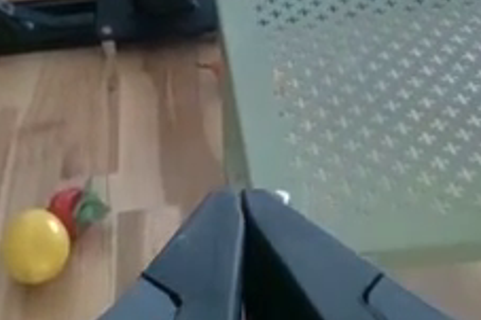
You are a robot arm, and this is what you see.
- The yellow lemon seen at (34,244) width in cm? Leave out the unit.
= 4.2
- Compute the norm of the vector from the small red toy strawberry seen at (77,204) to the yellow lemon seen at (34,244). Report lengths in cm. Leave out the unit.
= 4.5
